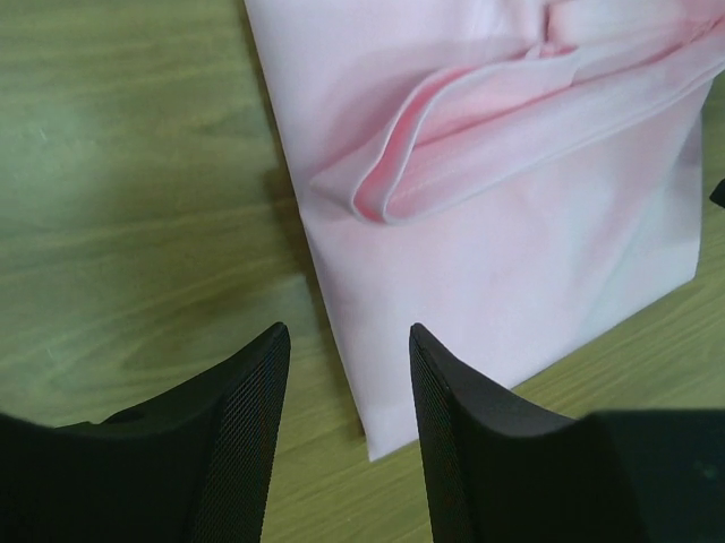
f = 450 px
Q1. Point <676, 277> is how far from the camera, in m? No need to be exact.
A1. 0.27 m

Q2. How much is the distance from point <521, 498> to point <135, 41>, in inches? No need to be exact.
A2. 6 in

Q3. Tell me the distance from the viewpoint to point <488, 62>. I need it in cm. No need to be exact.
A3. 17 cm

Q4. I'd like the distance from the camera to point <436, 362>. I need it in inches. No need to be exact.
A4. 4 in

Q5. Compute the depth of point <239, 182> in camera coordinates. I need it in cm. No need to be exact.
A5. 16 cm

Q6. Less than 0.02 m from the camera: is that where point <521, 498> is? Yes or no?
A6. no

